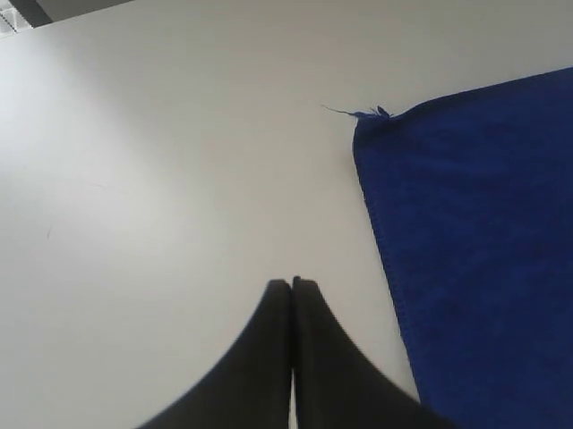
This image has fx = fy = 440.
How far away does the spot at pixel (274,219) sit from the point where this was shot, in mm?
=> 351 millimeters
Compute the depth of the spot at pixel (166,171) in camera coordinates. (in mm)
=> 399 millimeters
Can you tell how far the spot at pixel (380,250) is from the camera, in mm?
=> 318 millimeters
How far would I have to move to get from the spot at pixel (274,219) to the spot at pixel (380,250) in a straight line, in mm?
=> 86 millimeters
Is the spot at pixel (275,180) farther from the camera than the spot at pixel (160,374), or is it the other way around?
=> The spot at pixel (275,180)
